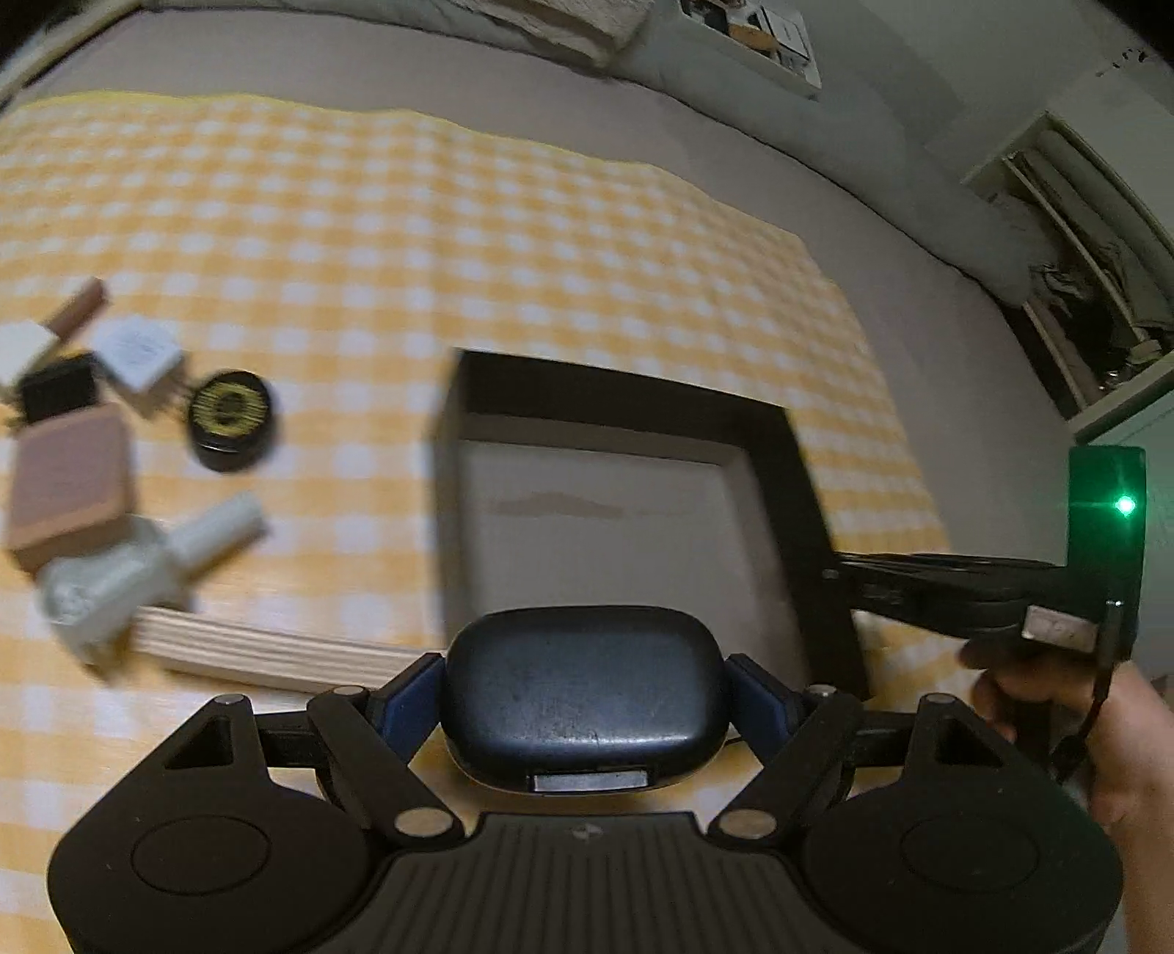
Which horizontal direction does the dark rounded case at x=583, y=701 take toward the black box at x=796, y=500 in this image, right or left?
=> right
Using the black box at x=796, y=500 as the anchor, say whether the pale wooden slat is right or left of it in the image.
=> left
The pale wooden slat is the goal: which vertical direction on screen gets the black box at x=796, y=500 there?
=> down
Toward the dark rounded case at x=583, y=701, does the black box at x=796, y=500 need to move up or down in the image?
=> down
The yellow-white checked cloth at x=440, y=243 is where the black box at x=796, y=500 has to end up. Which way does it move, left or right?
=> left
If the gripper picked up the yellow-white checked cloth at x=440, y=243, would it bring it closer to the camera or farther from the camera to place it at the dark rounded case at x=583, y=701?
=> closer
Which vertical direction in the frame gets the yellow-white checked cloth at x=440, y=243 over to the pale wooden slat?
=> down
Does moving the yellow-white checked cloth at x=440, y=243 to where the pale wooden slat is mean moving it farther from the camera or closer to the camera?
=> closer
